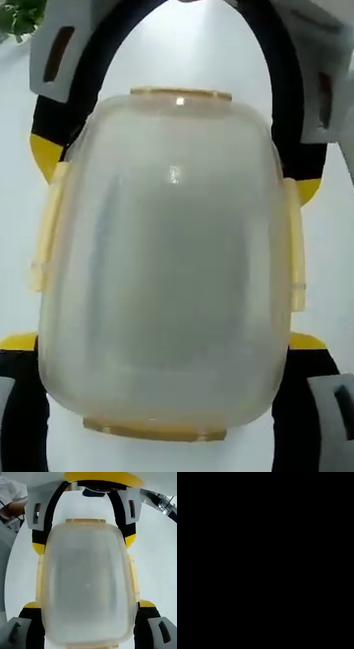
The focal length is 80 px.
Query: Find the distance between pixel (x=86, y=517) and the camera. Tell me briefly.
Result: Maybe 8.7 inches.
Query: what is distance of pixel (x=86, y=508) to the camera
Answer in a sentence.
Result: The depth is 9.6 inches.
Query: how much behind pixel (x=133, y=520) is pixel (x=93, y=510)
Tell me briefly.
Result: About 6.1 inches further away.
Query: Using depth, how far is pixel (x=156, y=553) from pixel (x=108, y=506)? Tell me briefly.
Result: 9.2 inches
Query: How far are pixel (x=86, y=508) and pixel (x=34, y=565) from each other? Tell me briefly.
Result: Roughly 9.3 inches in a straight line.
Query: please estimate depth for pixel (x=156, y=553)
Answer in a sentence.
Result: Pixel (x=156, y=553) sits about 7.8 inches away.
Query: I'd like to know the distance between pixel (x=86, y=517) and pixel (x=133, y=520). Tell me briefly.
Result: Just about 6.6 inches.
